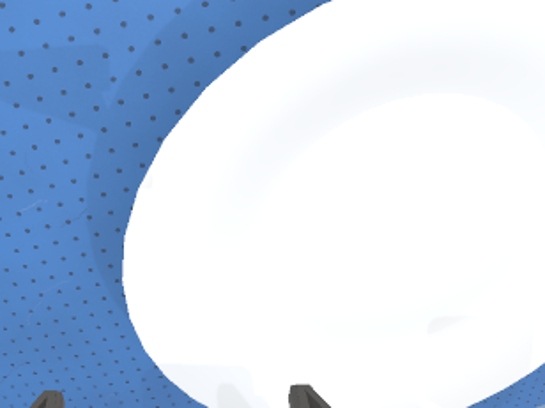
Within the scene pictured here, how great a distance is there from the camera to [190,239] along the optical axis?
0.20m

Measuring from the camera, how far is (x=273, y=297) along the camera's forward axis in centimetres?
23.4

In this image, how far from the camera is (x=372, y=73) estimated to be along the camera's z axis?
6.88 inches

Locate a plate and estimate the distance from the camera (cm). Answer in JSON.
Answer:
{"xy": [397, 202], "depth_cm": 21.4}

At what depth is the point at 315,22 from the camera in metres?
0.15

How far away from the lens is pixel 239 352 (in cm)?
24.0

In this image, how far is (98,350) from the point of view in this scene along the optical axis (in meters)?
0.25
